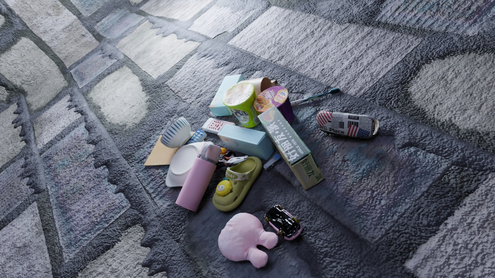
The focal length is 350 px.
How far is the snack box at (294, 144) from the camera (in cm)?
96.2
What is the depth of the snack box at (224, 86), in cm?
131.0
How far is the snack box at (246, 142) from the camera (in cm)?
108.1
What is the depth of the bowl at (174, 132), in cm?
122.7
